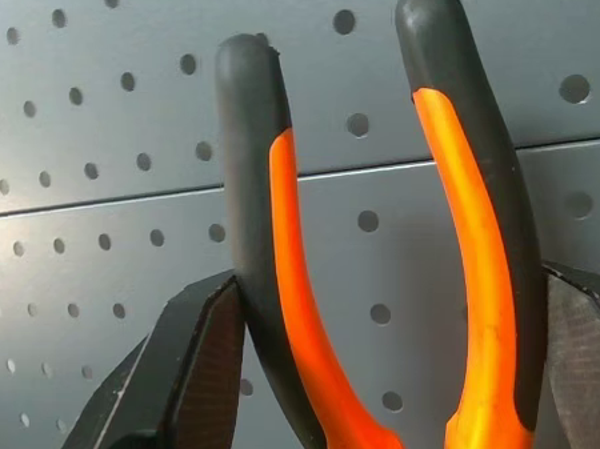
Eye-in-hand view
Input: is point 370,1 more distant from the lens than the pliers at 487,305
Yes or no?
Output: yes
